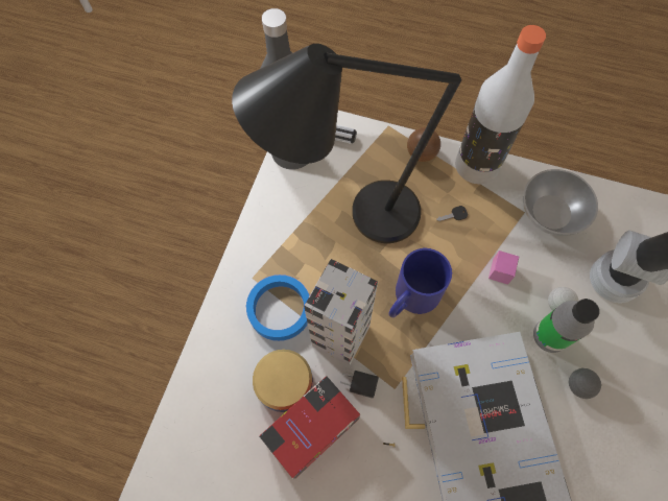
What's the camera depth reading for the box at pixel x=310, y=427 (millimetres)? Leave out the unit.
732
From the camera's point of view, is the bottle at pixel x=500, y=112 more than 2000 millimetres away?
No.
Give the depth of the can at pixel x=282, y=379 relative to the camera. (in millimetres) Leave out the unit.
785
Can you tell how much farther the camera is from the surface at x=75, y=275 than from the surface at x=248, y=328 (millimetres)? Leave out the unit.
864
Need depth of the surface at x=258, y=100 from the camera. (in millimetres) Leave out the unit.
566
